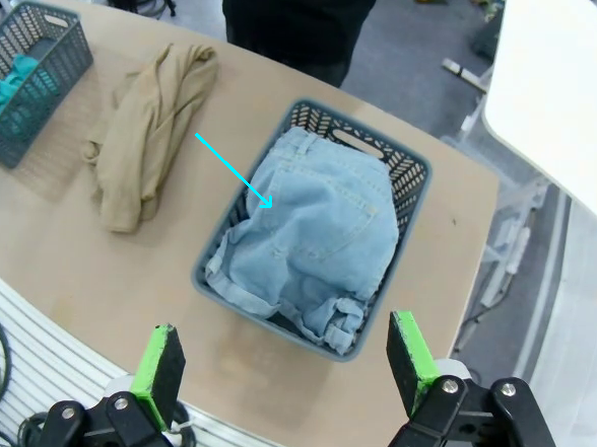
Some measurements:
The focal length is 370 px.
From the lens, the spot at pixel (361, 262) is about 42.6 cm away.
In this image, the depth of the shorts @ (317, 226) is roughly 41.7 cm.
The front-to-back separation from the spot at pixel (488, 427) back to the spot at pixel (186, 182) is 49.4 cm.
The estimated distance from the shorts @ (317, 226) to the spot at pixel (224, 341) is 23.9 cm.
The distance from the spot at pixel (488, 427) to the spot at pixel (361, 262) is 34.4 cm.
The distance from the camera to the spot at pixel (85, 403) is 58.3 cm.
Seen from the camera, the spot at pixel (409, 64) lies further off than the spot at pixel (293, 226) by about 142.6 cm.
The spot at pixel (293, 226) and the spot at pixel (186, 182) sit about 24.6 cm from each other.
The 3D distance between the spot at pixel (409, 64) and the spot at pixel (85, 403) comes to 204.7 cm.
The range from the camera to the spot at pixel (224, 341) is 52.1 cm.
